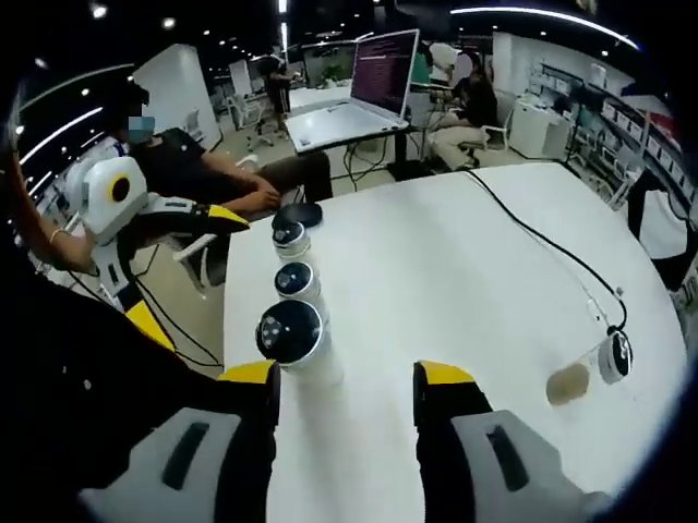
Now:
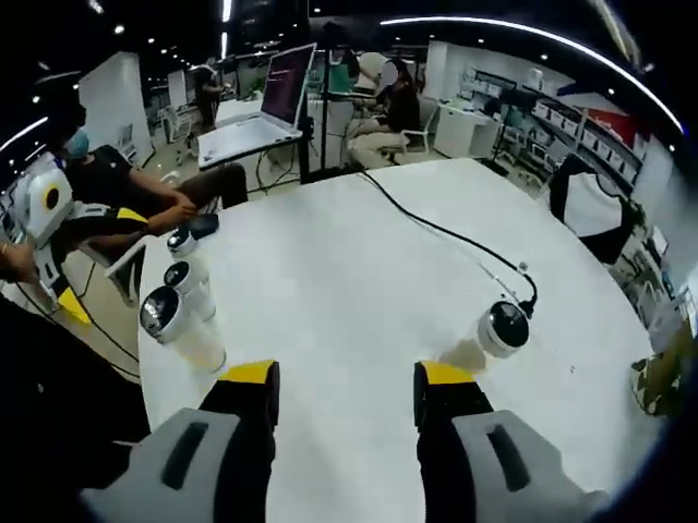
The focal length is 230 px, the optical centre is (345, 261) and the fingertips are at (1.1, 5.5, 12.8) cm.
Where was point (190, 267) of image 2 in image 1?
[311, 270]
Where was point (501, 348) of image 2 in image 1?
[613, 374]
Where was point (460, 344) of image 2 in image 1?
[569, 368]
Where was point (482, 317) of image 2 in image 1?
[602, 345]
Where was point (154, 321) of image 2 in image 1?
[273, 338]
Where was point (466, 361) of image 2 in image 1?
[568, 383]
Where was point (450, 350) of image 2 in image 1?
[559, 372]
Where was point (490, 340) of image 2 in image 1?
[608, 366]
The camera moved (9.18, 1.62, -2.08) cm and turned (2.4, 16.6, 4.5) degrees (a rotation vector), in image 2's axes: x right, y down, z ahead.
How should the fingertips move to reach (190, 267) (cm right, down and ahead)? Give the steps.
Match in image 1: (311, 270)
Lens distortion: too large to triangulate
Estimated depth ~ 24.3 cm
Right of the camera ~ -19.7 cm
Down from the camera ~ 0.8 cm
Offset = (right, down, depth) - fingertips = (-19.7, 0.8, 24.3) - (1.1, 5.5, 12.8) = (-20.8, -4.7, 11.5) cm
Is that point where the fingertips would close? no
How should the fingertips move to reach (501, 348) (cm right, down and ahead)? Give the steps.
Match in image 1: (613, 374)
Lens distortion: too large to triangulate
Estimated depth ~ 16.3 cm
Right of the camera ~ 14.1 cm
Down from the camera ~ 7.9 cm
Offset = (right, down, depth) - fingertips = (14.1, 7.9, 16.3) - (1.1, 5.5, 12.8) = (13.0, 2.4, 3.5) cm
Is that point where the fingertips would close? no
